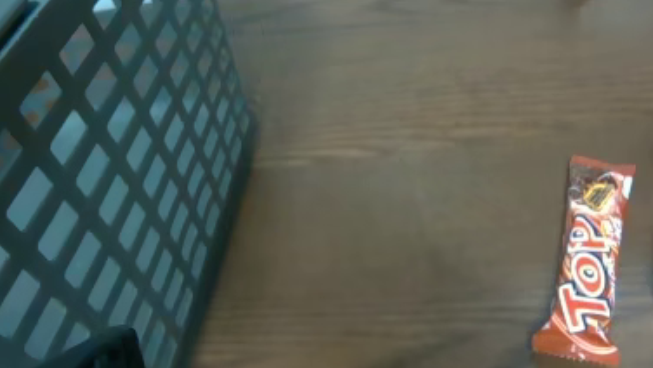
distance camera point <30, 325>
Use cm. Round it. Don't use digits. Twenty-six centimetres.
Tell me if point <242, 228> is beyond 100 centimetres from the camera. No.
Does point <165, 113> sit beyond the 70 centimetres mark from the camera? No.
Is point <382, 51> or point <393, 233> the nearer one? Point <393, 233>.
